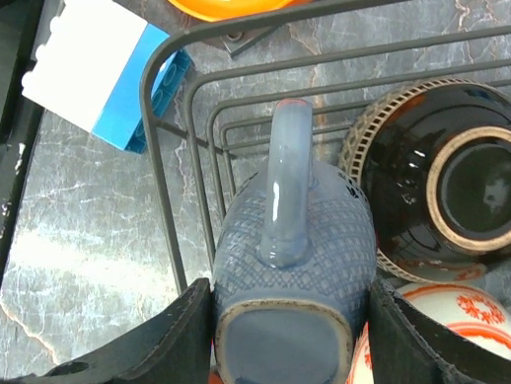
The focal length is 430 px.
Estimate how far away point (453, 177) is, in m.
0.18
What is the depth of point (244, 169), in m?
0.26
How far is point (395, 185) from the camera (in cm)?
18.8
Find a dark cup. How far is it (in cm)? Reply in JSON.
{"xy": [443, 145], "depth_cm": 17.7}
